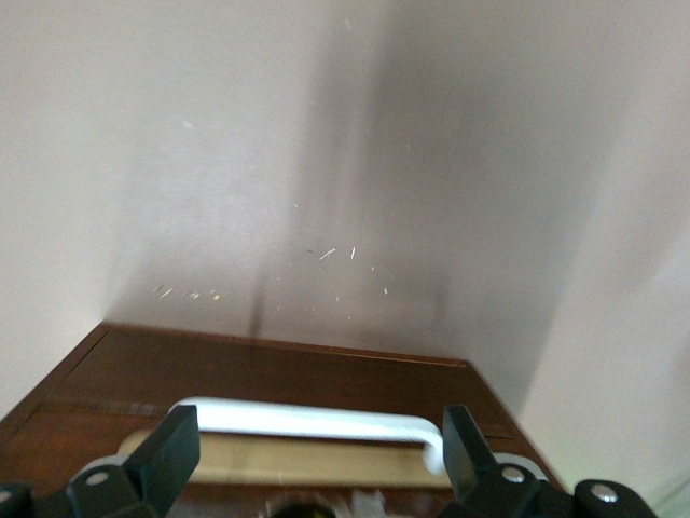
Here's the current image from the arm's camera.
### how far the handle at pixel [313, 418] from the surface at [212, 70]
25.9 cm

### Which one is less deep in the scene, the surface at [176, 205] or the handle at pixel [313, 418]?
the handle at pixel [313, 418]

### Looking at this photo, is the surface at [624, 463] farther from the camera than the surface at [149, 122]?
yes

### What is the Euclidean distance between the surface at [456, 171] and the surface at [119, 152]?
27.4 cm

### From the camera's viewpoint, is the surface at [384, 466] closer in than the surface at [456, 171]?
yes

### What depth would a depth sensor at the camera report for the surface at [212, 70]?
31.2 cm

